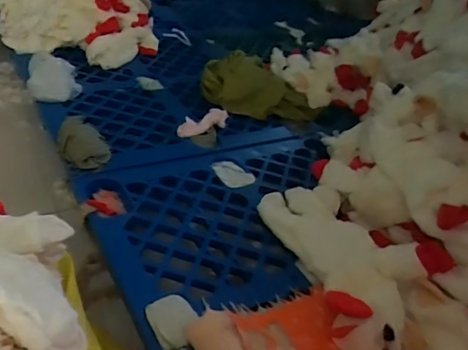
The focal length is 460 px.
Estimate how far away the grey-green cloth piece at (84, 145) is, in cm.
142.6
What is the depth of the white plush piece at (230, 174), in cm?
153.5
